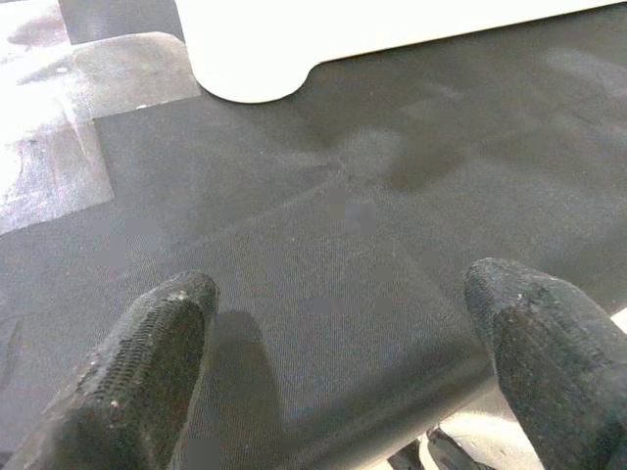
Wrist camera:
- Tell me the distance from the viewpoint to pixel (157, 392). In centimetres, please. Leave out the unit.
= 6.8
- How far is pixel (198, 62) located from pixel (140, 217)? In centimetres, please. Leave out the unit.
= 7.4
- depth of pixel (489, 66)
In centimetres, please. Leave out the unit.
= 21.6
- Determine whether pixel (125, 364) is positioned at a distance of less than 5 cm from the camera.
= No.
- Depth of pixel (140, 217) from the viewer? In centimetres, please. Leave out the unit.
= 14.3
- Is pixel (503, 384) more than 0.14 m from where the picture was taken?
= No.
